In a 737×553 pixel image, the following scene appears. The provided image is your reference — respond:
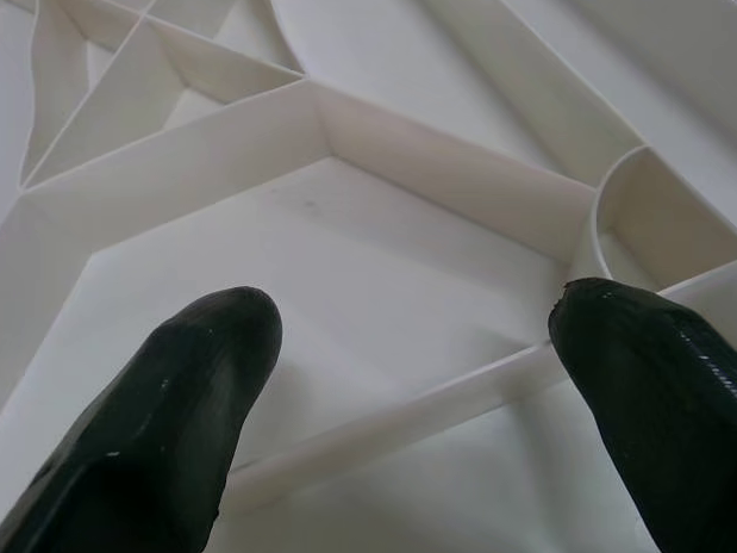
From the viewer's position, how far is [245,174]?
0.541 ft

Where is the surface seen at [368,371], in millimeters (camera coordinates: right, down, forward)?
(0, 23, 119)

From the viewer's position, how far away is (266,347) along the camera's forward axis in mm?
89

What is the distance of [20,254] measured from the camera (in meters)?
0.14

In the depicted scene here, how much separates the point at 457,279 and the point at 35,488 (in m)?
0.11

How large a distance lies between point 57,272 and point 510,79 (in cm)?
16.2

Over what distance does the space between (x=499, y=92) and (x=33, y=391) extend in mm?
174

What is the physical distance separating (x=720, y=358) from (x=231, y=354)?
6.7 cm

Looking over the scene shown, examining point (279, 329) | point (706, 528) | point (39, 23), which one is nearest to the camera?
point (706, 528)

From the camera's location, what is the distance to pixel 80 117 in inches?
6.28

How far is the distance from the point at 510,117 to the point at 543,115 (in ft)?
0.04

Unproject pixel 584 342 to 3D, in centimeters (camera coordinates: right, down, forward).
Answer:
(3.8, 1.2, 8.5)

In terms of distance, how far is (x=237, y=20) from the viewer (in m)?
0.21

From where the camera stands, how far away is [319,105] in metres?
0.15

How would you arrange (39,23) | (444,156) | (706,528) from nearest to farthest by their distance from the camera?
1. (706,528)
2. (444,156)
3. (39,23)

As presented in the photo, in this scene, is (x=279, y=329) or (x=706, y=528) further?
(x=279, y=329)

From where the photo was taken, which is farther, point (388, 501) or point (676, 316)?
point (388, 501)

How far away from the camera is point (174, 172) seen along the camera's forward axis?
0.16m

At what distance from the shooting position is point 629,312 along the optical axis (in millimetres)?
72

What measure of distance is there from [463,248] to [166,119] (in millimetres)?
122

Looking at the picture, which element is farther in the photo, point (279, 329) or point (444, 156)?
point (444, 156)

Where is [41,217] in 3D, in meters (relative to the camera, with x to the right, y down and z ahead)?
(-0.102, -0.018, 0.149)

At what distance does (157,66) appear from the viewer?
0.614 feet
